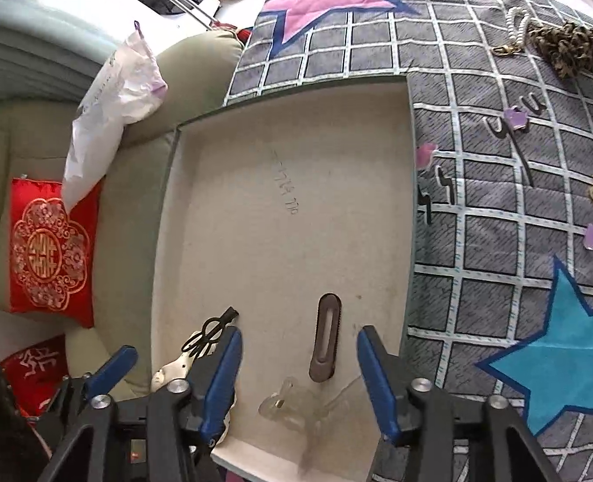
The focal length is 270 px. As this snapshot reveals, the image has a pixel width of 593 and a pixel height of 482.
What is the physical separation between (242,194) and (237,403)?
6.89 inches

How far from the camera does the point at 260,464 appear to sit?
16.6 cm

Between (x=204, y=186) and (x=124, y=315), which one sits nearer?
(x=204, y=186)

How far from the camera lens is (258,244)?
0.681 feet

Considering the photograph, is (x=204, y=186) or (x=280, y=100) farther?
(x=204, y=186)

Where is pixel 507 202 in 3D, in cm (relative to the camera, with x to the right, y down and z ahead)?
(13.3, -2.8, 13.6)

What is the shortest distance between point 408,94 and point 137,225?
48.2 cm

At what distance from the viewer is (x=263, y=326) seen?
0.20 metres

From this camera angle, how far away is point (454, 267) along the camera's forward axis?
14.7 centimetres

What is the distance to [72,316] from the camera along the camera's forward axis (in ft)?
1.81

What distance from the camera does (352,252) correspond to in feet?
0.57

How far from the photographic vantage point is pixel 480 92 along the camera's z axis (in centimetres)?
15.0

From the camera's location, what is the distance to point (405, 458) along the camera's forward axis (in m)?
0.13

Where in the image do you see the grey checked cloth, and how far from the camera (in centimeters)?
(506, 192), 13.6 centimeters

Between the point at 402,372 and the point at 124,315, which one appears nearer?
the point at 402,372

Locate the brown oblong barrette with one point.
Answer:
[326, 337]

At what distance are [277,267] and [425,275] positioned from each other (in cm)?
10.3

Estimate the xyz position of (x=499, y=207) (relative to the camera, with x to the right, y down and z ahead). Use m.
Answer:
(0.128, -0.024, 0.138)

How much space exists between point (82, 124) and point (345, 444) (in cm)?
81.1
